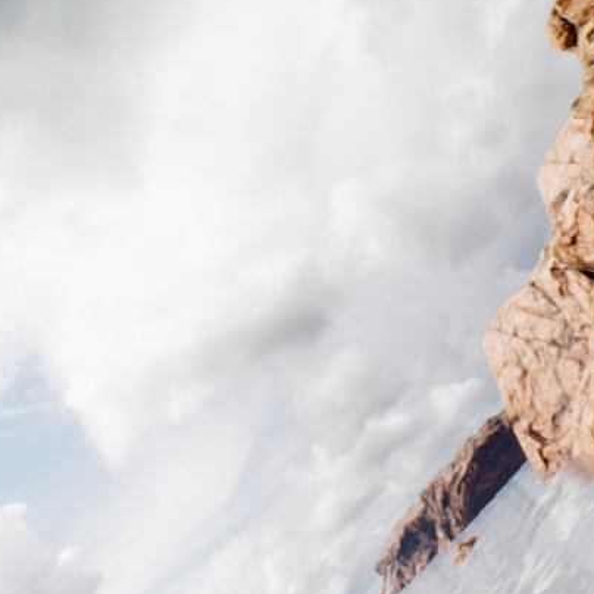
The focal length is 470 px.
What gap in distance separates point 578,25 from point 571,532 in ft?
169

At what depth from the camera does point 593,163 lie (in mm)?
55020

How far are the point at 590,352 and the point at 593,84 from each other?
143ft

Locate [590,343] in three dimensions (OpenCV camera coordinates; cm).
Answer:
(4596, 670, 7296)

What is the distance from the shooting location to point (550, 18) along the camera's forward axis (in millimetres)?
41523

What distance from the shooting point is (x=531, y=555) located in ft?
194

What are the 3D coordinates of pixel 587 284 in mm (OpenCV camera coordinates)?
(47312, -2539, 75076)

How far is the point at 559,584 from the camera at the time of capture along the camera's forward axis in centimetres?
4354

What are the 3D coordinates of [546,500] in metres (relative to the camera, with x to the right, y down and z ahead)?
(39.31, 31.29, 75.63)

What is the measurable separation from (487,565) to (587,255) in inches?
2011

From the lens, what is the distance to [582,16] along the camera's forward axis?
127 feet

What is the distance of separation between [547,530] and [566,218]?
4541 cm

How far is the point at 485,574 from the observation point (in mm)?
72836

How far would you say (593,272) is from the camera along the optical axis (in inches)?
2951

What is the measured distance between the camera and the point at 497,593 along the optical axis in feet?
194

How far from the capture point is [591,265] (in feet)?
238
